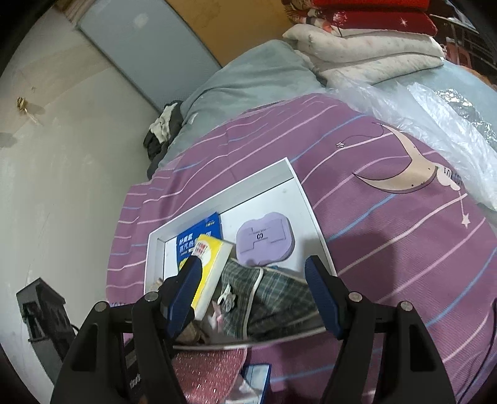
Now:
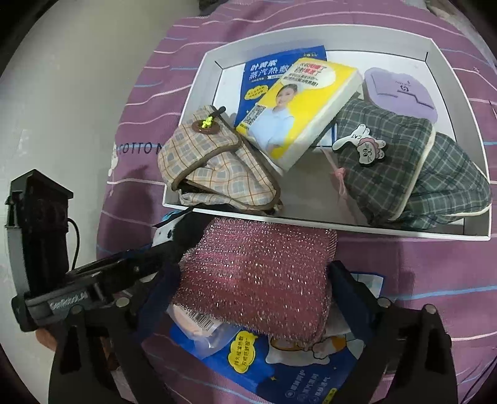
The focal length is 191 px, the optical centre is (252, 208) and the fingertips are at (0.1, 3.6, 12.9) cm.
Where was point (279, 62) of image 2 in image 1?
[193, 235]
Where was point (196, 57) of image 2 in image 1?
[145, 235]
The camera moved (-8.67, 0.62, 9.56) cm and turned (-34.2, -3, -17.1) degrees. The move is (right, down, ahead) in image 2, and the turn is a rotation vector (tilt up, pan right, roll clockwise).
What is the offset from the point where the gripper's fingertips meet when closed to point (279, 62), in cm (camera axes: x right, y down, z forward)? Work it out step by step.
In image 1: (193, 235)
Lens distortion: too large to triangulate
Estimated depth ~ 15.5 cm
Right of the camera ~ 2.7 cm
Down from the camera ~ -15.1 cm
Offset = (right, down, depth) - fingertips = (2.7, -15.1, 15.5) - (0.1, 3.6, 12.9) = (2.6, -18.7, 2.6) cm
Between the fingers? no
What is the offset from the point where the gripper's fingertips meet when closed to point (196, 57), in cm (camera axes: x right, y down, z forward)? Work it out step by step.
In image 1: (145, 235)
Lens distortion: too large to triangulate
Estimated depth ~ 18.3 cm
Right of the camera ~ -7.4 cm
Down from the camera ~ -19.6 cm
Offset = (right, down, depth) - fingertips = (-7.4, -19.6, 18.3) - (0.1, 3.6, 12.9) = (-7.5, -23.2, 5.4) cm
Between the fingers? no
